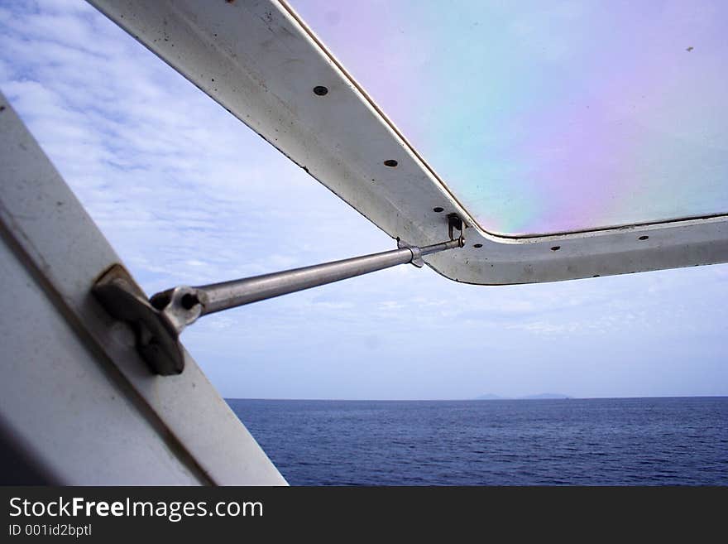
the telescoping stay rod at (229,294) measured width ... 21 millimeters.
